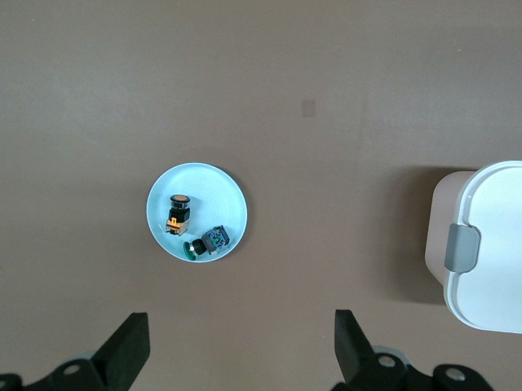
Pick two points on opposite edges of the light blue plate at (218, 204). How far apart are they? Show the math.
Real size: about 18.3 cm
Edge pixels: (147, 212), (246, 212)
Size in pixels = 246 - 147 = 99 px
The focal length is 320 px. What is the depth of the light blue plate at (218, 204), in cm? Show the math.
Distance from the camera = focal length * real size / size in pixels = 320 * 18.3 / 99 = 59.2 cm
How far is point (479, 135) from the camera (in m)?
0.535
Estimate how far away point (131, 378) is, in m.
0.132
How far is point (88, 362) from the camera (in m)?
0.109
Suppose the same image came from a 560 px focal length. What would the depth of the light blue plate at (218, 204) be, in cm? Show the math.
Distance from the camera = focal length * real size / size in pixels = 560 * 18.3 / 99 = 103.5 cm
